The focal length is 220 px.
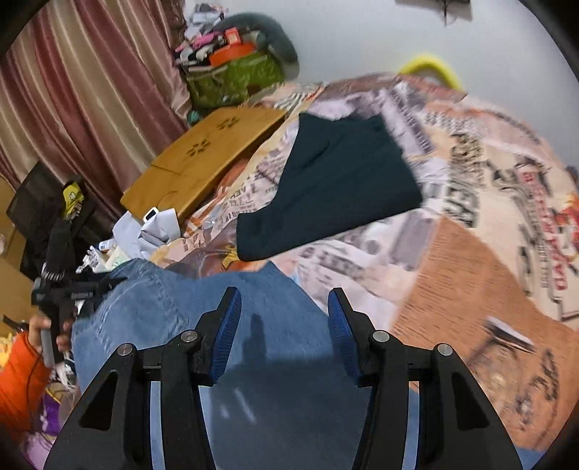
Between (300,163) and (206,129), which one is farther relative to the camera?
(206,129)

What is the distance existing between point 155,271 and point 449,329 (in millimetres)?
333

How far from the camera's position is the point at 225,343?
3.36 inches

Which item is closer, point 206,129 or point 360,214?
point 360,214

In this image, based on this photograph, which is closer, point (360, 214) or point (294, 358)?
point (294, 358)

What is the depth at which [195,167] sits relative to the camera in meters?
0.533

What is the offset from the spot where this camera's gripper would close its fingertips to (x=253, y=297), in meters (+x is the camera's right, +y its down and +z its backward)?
(-0.024, 0.008, -0.043)

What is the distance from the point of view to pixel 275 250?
0.258 m

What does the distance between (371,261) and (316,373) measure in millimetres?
104

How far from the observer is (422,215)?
0.187 m

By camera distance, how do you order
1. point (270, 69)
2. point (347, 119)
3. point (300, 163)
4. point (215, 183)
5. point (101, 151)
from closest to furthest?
1. point (300, 163)
2. point (347, 119)
3. point (215, 183)
4. point (101, 151)
5. point (270, 69)

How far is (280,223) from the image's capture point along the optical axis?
11.41 inches

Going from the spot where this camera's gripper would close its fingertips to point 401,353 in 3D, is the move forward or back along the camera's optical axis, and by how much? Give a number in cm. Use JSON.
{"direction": "back", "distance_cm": 6.5}

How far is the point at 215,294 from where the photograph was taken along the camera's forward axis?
0.606ft

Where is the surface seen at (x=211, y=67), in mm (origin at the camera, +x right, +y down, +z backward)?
(-439, -1075, -1027)

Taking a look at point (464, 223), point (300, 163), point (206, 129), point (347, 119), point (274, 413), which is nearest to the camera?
point (274, 413)

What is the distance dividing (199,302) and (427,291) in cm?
20.3

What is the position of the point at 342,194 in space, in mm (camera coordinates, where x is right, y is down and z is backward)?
(67, -51, -241)

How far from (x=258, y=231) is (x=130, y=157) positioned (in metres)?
1.392

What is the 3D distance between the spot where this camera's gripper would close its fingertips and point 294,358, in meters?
0.047

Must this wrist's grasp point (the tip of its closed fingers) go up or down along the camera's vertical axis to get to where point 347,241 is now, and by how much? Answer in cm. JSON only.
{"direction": "up", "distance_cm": 3.5}

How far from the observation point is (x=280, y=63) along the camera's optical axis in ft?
3.985

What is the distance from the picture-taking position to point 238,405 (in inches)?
4.84

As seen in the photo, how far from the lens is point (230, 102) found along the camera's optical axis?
1255mm

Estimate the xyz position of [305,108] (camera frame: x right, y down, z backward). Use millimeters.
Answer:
(59, -345, -510)

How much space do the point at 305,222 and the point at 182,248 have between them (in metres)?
0.209

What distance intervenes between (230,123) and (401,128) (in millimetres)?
511
